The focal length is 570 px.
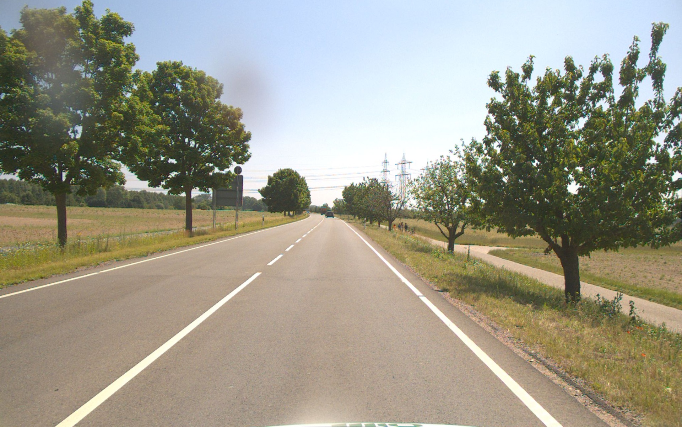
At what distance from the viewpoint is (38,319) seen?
784cm

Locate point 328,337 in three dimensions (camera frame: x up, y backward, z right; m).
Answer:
(-1.47, -6.97, -0.22)

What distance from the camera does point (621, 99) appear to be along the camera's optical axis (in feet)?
40.3

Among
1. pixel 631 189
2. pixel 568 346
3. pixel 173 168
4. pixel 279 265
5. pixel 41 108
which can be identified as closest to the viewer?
pixel 568 346

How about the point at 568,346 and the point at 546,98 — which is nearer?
the point at 568,346

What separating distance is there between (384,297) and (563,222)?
4898 millimetres

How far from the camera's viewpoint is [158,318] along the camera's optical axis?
8101mm

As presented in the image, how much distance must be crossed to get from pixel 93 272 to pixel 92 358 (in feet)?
27.8

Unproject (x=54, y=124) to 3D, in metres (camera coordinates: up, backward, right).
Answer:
(2.58, -18.15, -9.26)

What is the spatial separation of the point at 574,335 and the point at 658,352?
102 centimetres

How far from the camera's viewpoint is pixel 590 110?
13.9m

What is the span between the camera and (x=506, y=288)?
42.4 ft

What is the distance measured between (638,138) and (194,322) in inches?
426

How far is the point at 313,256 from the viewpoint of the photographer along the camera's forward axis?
766 inches

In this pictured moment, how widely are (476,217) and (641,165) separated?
4.68m

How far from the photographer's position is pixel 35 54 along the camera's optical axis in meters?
19.4

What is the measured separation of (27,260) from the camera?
49.5 ft

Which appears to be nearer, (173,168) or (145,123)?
(145,123)

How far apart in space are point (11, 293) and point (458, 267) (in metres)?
11.8

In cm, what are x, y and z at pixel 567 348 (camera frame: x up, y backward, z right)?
(-154, -667, 256)

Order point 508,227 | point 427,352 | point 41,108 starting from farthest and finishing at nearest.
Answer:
point 41,108, point 508,227, point 427,352

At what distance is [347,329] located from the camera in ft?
24.8

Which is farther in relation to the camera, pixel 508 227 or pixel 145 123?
pixel 145 123
